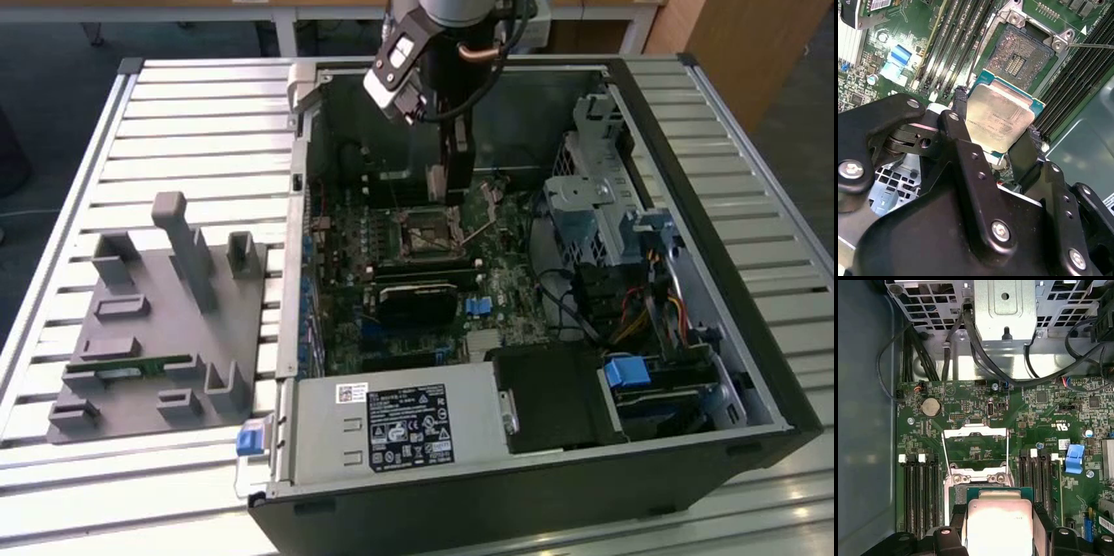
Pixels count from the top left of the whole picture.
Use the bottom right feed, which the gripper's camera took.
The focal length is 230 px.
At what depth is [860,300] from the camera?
19.2 cm

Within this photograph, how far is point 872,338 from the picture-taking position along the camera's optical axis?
21.3 centimetres

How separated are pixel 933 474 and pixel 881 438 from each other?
0.213ft

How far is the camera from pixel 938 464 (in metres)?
0.249

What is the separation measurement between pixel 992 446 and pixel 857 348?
156mm

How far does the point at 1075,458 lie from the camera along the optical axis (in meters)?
0.238

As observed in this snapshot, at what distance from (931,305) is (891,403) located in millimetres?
109

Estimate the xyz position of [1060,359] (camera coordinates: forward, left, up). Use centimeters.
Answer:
(26.6, -10.1, 6.9)

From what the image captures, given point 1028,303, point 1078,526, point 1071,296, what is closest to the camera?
point 1028,303

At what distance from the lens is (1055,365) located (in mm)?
266

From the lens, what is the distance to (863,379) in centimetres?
19.5

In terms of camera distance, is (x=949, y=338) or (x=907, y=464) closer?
(x=907, y=464)

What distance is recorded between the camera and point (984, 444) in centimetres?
24.9

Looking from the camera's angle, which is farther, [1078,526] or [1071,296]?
[1078,526]

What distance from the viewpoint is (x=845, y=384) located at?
16.8cm

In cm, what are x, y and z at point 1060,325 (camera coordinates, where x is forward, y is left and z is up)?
(25.9, -9.8, 10.7)

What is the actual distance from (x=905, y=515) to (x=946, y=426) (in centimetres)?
10.4

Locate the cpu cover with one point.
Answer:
(976, 429)
